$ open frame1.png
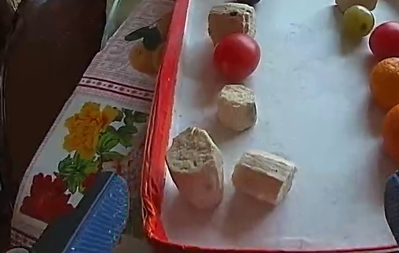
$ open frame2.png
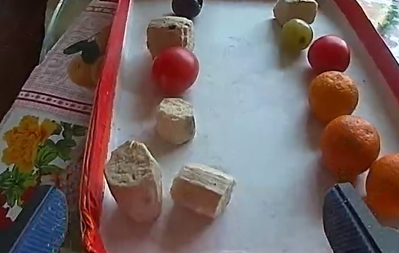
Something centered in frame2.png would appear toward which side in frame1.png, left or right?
right
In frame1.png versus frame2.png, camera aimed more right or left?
left
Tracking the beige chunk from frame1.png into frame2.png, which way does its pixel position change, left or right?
left
